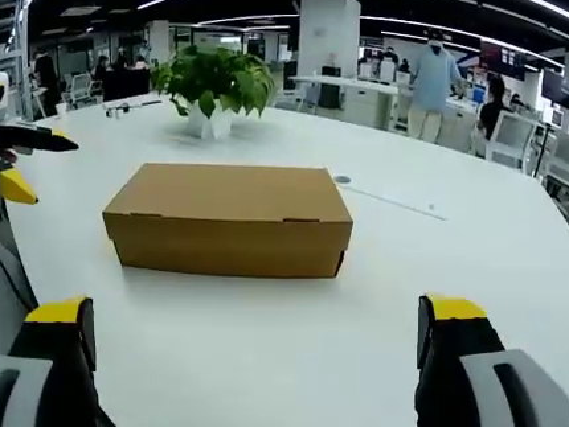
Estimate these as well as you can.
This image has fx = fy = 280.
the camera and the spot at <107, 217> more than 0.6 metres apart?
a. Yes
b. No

b

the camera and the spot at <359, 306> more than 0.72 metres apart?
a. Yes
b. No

b

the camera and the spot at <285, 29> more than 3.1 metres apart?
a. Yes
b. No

a

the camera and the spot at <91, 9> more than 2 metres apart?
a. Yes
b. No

a

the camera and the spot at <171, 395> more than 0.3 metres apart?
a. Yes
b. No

b

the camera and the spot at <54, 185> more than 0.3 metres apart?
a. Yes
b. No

a

